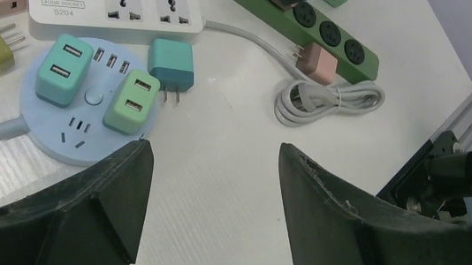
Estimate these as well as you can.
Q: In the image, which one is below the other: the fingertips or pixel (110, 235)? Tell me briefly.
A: Pixel (110, 235) appears below the fingertips in the image.
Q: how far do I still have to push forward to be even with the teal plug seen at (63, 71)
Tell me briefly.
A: 8.6 centimeters.
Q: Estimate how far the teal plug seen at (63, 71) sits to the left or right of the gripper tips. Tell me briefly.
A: From here, 10.7 centimeters left.
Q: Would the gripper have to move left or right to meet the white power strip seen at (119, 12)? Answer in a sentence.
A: For the white power strip seen at (119, 12), it's left.
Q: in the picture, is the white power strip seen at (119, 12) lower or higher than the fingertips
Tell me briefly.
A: In the picture, the white power strip seen at (119, 12) appears higher than the fingertips.
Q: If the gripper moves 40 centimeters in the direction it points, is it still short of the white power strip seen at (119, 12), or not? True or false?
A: False.
